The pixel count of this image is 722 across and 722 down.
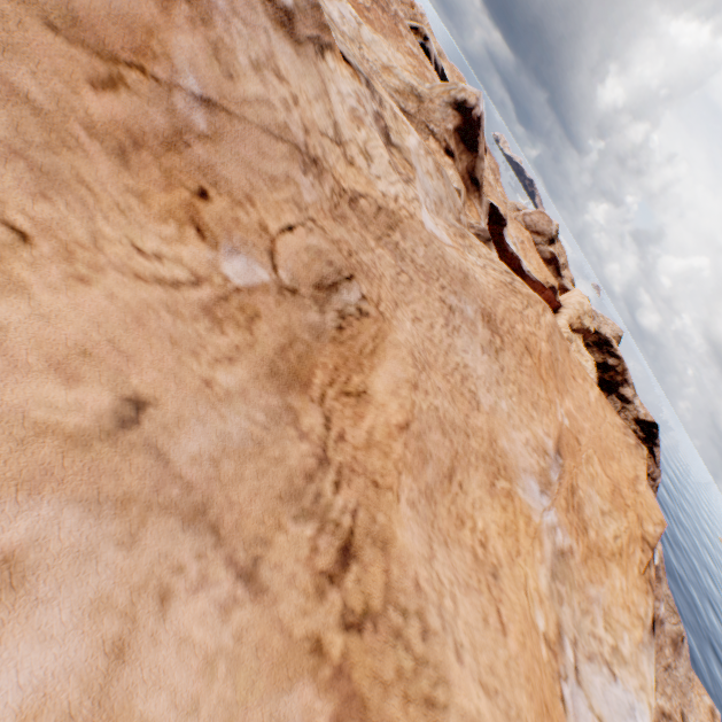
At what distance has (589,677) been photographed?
5.69 metres

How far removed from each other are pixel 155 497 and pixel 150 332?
1.33m

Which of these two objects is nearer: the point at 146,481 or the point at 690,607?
the point at 146,481

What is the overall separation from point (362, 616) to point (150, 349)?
9.94 feet

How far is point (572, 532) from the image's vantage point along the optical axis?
7.16 metres

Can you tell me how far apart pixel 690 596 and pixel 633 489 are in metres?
82.0

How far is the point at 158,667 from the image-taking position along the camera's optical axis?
227cm

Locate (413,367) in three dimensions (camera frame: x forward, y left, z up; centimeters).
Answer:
(599, -87, -11)

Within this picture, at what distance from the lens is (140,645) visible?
2.22 meters

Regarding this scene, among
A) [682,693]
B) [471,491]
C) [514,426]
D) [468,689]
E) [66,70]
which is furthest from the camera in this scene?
[682,693]

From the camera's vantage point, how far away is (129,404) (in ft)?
8.70

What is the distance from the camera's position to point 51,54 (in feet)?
9.85

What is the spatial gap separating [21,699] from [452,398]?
594 cm

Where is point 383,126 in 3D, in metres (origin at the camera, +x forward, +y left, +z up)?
(9.01, -0.57, 5.74)

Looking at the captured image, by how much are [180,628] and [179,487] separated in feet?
3.03

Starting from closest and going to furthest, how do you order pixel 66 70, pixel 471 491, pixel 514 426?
pixel 66 70, pixel 471 491, pixel 514 426

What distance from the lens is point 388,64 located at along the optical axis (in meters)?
17.1

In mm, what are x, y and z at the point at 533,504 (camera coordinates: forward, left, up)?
(6599, -3110, -2587)

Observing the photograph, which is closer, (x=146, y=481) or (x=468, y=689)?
(x=146, y=481)

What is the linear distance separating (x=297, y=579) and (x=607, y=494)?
27.9 feet

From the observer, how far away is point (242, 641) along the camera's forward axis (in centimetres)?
292

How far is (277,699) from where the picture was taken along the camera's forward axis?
281 centimetres

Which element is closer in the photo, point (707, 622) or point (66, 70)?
point (66, 70)
